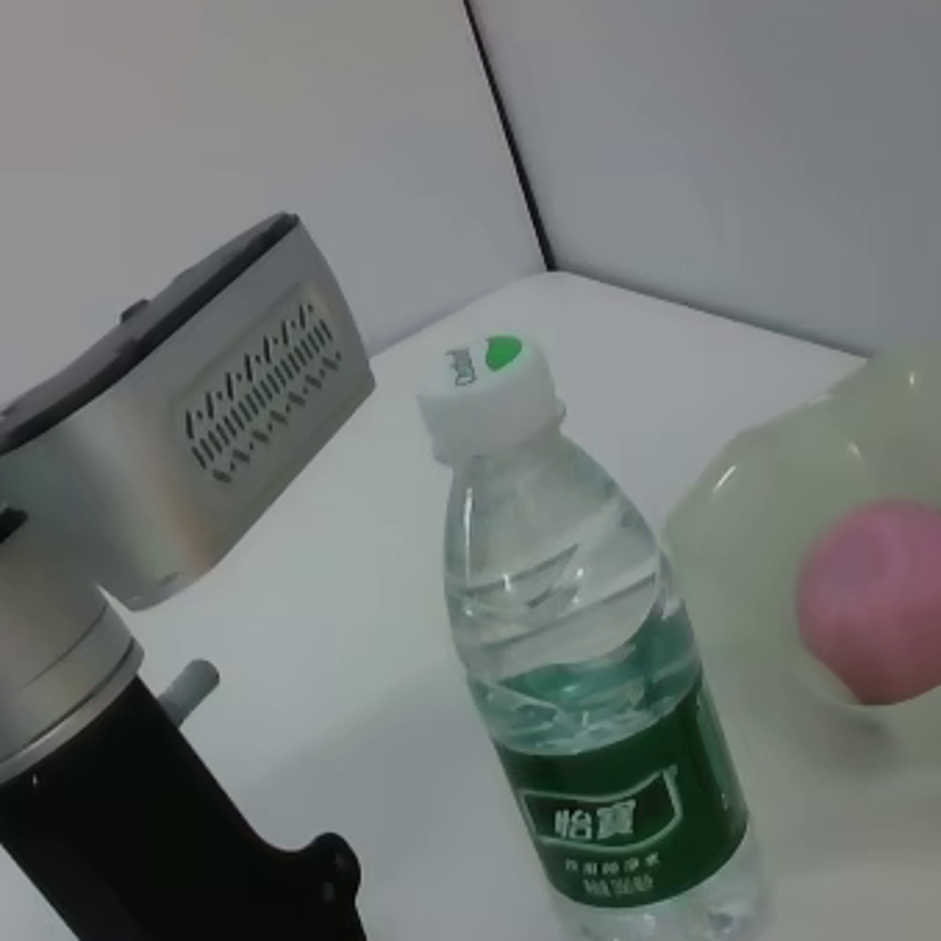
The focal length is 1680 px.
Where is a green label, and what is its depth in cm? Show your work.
Position in the image: (628, 814)
Endpoints: (534, 839), (733, 777)
Apparent size = sqrt((733 - 534)**2 + (839 - 777)**2) = 208 px
Actual size ~ 5.5 cm
Depth = focal length * actual size / apparent size = 1680 * 5.5 / 208 = 44.4 cm
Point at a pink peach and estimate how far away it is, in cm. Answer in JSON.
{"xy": [909, 603], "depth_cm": 49.0}
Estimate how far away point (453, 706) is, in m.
0.615
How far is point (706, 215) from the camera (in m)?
0.803
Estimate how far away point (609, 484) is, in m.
0.414
